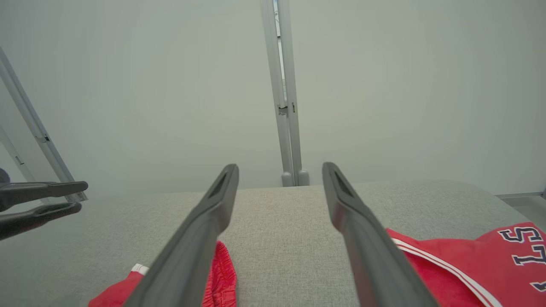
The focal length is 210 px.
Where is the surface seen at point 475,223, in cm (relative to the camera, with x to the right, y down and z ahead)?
(33.2, 11.5, 32.9)

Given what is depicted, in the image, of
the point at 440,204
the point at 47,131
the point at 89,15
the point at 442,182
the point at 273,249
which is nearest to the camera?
the point at 273,249

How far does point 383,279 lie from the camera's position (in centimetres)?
5.7

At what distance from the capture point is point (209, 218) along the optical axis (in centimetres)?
7.8

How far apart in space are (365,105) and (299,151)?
0.272 metres

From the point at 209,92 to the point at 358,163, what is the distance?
1.933 ft

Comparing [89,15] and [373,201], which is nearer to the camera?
[373,201]

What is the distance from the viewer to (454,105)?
0.657m

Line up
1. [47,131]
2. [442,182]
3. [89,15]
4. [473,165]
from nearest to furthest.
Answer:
[442,182] < [89,15] < [473,165] < [47,131]

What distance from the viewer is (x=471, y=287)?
0.211 metres

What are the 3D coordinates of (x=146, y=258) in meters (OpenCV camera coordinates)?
(-0.207, 0.173, 0.337)

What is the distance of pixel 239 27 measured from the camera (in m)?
0.627

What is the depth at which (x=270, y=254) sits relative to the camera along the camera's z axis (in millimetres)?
316

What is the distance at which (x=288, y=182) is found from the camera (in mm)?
822

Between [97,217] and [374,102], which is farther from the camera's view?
[374,102]

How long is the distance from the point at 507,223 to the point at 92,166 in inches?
51.08

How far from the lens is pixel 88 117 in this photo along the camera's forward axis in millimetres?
794

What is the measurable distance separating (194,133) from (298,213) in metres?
0.547

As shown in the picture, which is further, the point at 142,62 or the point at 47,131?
the point at 47,131

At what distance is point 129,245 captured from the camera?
0.372 metres

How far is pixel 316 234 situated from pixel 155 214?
345mm

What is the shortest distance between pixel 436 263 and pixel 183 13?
820 mm

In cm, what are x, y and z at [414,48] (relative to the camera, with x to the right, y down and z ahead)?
(42.0, -31.0, 60.6)
